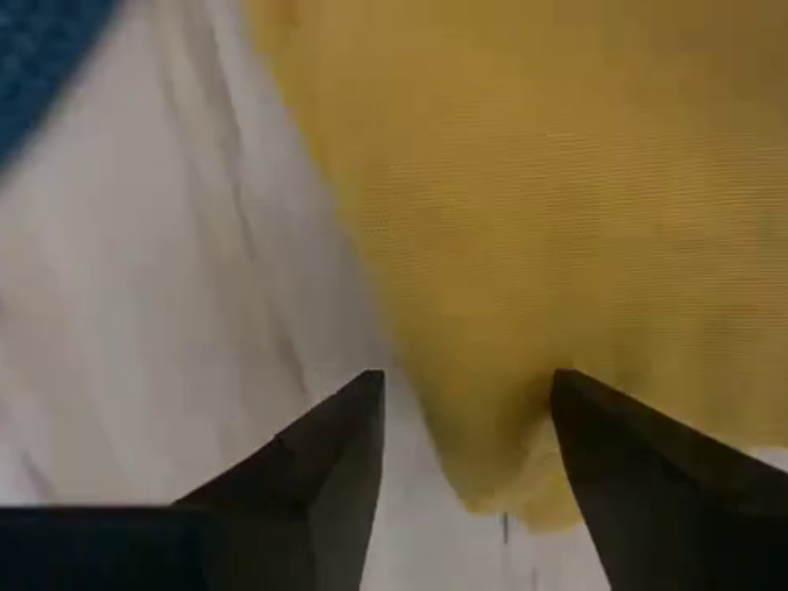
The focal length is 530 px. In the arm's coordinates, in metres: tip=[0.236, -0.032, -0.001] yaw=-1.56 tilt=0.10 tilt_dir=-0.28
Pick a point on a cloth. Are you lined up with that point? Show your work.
Cloth: pixel (632, 174)
Spot straight below the gripper: (469, 385)
Error right in the image ≈ 0.031 m
Error up in the image ≈ 0.044 m
Image right, in the arm's axes = (cos(yaw), sin(yaw)) = (cos(-1.56), sin(-1.56)) = (0.011, -1.000)
Image up, in the arm's axes = (-sin(yaw), cos(yaw)) = (1.000, 0.011)
Move = error right × image right + error up × image up = 0.031 × (0.011, -1.000) + 0.044 × (1.000, 0.011) = (0.044, -0.031) m
Goal = tip + move = (0.236, -0.032) + (0.044, -0.031) = (0.280, -0.063) m
Length of the move = √(0.044² + (-0.031)²) = 0.054 m
Lined up (within 0.02 m)? 0.054 ≥ 0.02, so no
